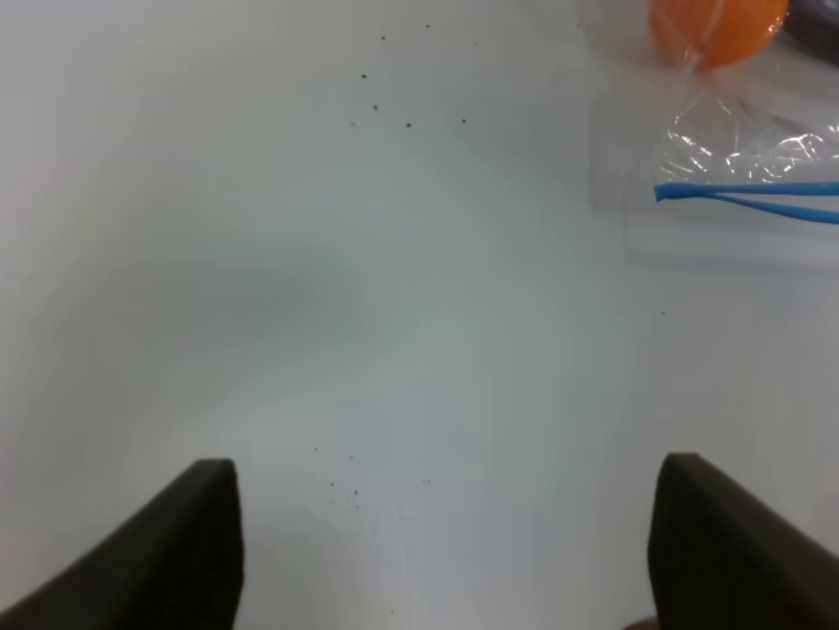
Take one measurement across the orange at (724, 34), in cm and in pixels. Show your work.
Physical size ~ 7.6 cm
Opposite edges: (653, 34), (775, 34)
Apparent size = 775 - 653 = 122 px
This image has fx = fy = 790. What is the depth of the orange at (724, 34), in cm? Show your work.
Distance from the camera = focal length * physical size / apparent size = 790 * 7.6 / 122 = 49.2 cm
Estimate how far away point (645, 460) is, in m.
0.386
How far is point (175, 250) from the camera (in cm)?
41.9
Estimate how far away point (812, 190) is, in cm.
47.9
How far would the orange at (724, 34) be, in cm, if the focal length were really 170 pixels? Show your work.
Distance from the camera = focal length * physical size / apparent size = 170 * 7.6 / 122 = 10.6 cm
